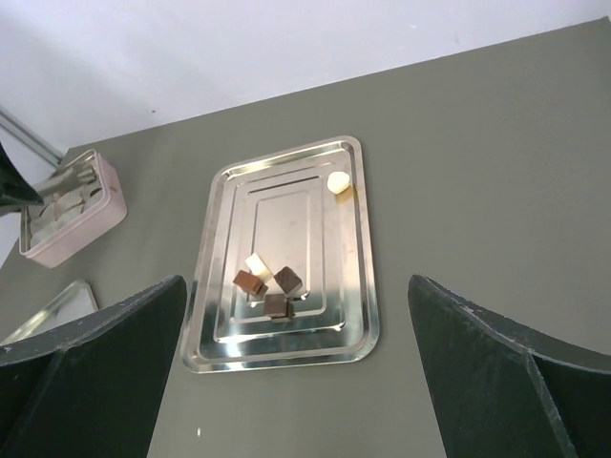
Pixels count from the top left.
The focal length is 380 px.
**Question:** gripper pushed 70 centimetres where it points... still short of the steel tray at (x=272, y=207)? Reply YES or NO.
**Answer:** NO

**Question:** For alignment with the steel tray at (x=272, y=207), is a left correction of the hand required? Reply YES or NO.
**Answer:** YES

